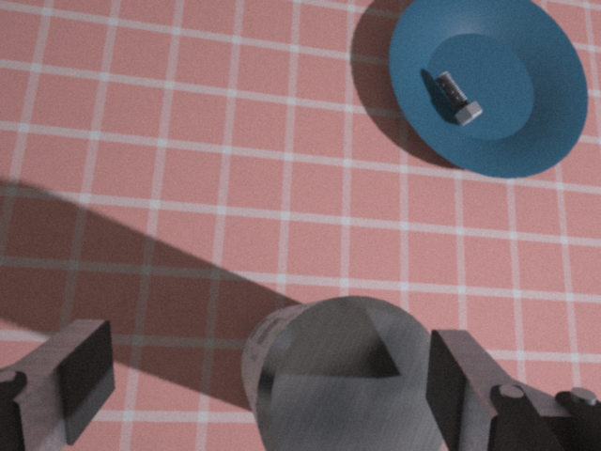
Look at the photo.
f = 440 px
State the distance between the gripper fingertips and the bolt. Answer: 234 millimeters.
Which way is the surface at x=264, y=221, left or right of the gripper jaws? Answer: Left.
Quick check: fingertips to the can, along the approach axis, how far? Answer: 5 millimeters.
